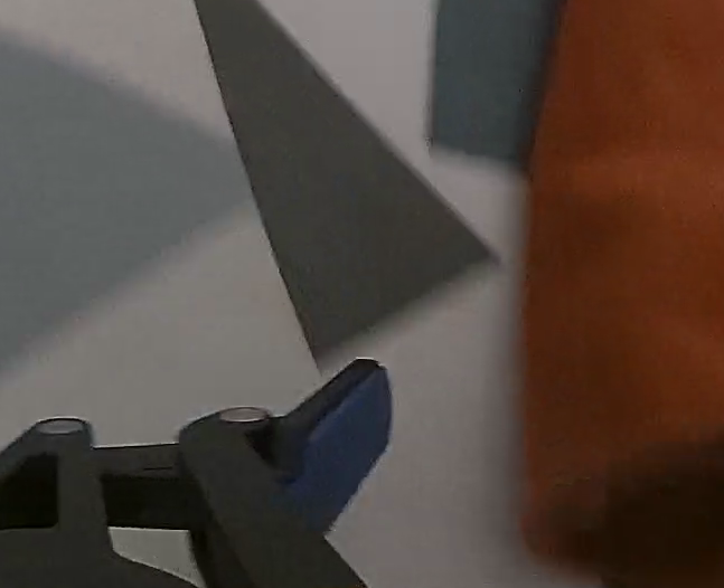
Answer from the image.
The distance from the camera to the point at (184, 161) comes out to 8.0 inches.
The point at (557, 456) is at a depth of 7.5 inches.
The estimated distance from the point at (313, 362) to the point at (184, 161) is 2.3 inches.
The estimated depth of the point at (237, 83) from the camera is 8.3 inches.
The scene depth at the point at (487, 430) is 7.6 inches.
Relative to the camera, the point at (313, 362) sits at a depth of 7.5 inches.
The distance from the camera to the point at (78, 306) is 7.3 inches.
